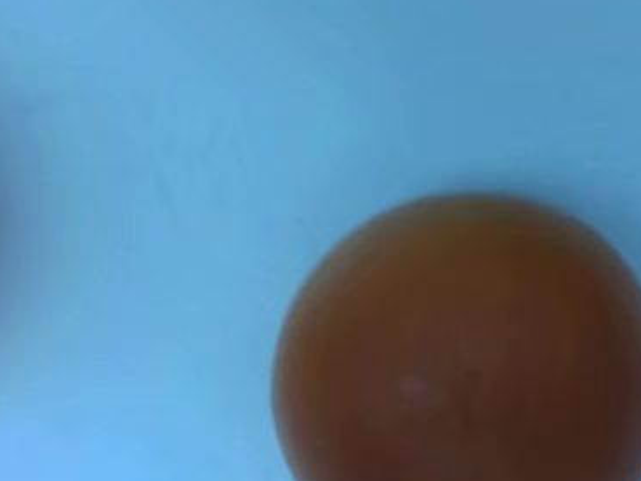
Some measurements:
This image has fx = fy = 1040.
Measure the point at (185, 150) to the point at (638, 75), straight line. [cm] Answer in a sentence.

My estimate is 9.3 cm.

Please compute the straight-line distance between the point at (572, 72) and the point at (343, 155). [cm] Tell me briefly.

Just about 4.9 cm.

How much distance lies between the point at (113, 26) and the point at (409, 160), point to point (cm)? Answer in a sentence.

It comes to 6.6 cm.

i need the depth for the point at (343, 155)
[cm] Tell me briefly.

21.4 cm, roughly.

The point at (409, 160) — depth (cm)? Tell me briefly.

Looks like 21.3 cm.

